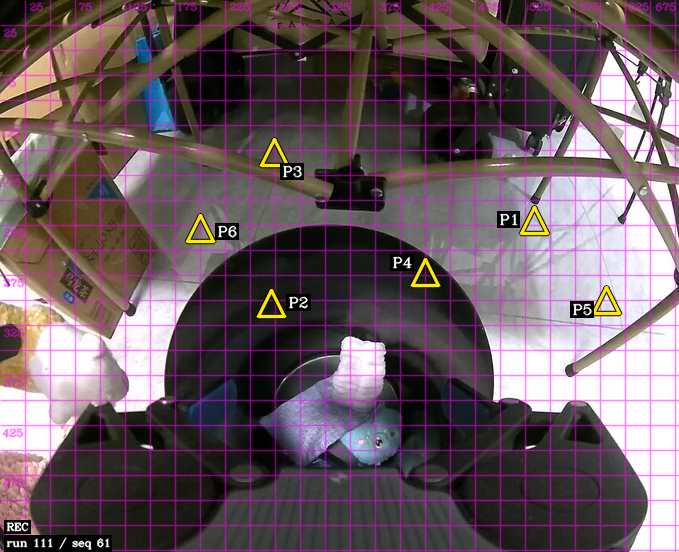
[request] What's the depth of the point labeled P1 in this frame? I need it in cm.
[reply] Approximately 61.4 cm
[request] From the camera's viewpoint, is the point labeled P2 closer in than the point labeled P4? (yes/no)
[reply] No
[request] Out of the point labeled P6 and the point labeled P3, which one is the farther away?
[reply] The point labeled P3
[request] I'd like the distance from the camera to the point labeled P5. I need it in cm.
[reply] Approximately 51.9 cm
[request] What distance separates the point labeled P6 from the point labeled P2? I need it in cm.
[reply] Approximately 42.6 cm
